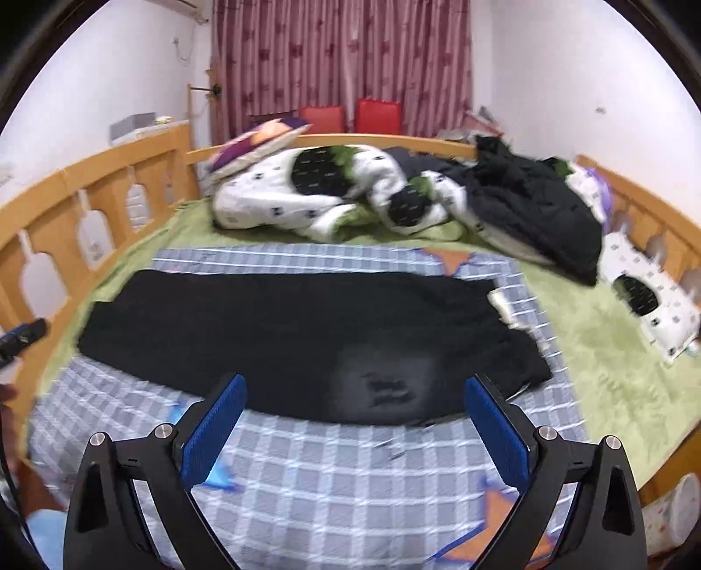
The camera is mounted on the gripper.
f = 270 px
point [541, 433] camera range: 6.3cm.
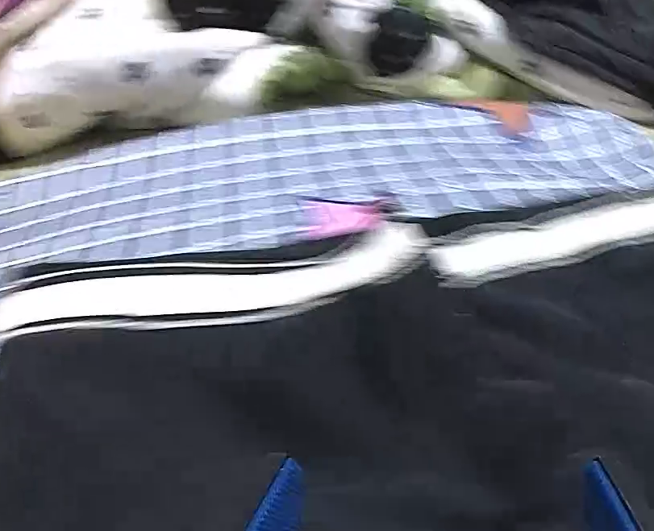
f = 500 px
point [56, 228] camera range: 43.2cm.
